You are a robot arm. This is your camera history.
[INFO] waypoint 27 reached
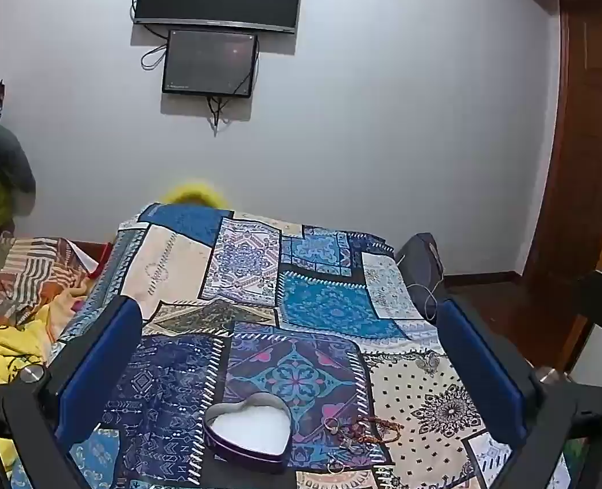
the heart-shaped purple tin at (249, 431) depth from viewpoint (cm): 35
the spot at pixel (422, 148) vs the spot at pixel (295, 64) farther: spot at pixel (422, 148)
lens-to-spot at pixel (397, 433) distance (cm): 40
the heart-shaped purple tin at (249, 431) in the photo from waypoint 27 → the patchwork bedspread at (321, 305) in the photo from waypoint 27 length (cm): 47
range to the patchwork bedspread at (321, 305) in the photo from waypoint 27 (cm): 80
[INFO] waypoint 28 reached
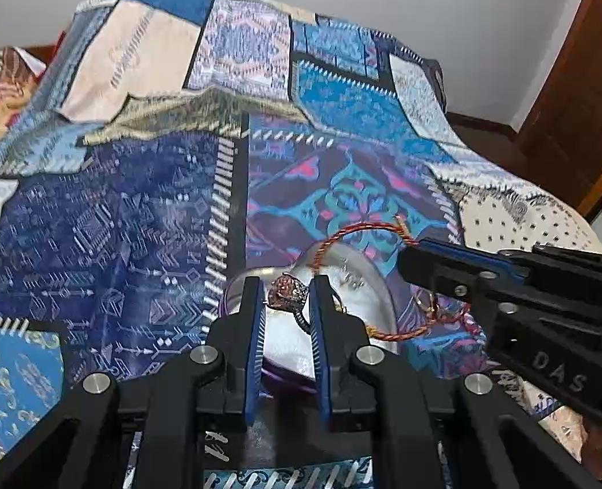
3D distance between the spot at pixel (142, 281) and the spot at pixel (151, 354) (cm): 5
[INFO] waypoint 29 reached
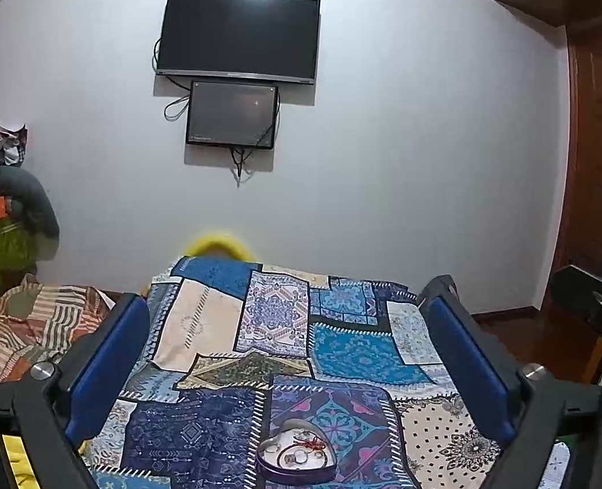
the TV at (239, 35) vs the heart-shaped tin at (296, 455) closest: heart-shaped tin
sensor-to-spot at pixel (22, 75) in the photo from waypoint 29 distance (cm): 128
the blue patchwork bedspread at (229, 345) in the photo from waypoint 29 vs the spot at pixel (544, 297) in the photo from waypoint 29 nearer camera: blue patchwork bedspread at (229, 345) in the photo from waypoint 29
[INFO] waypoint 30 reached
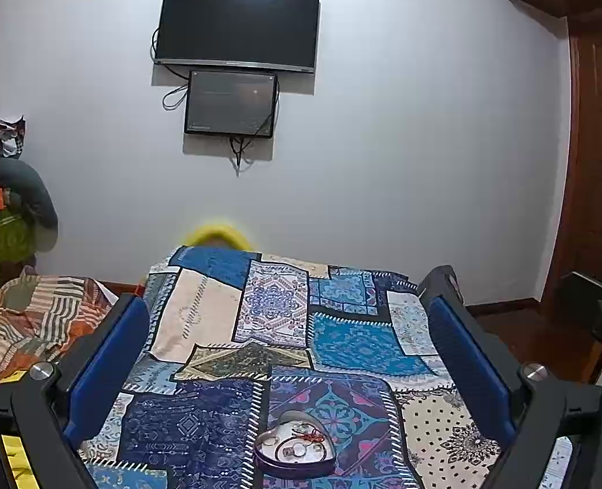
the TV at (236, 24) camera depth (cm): 133
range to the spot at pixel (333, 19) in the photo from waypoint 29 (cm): 146
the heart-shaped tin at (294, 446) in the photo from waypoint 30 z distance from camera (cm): 40
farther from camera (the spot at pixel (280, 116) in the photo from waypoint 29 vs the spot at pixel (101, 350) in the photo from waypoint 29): spot at pixel (280, 116) in the photo from waypoint 29
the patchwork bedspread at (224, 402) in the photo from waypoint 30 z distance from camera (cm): 47
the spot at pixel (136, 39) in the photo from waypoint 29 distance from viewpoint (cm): 135
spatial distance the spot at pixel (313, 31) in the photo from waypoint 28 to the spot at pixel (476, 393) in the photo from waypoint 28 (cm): 74
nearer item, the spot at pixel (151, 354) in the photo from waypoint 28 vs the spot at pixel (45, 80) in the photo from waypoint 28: spot at pixel (151, 354) in the photo from waypoint 28
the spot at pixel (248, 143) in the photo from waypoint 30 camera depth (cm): 156
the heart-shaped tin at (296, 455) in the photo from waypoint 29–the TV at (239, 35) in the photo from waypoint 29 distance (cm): 157
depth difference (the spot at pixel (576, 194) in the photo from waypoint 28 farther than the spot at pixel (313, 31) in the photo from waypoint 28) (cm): 85
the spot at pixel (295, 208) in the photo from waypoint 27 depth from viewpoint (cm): 172
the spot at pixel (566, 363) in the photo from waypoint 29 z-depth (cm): 154
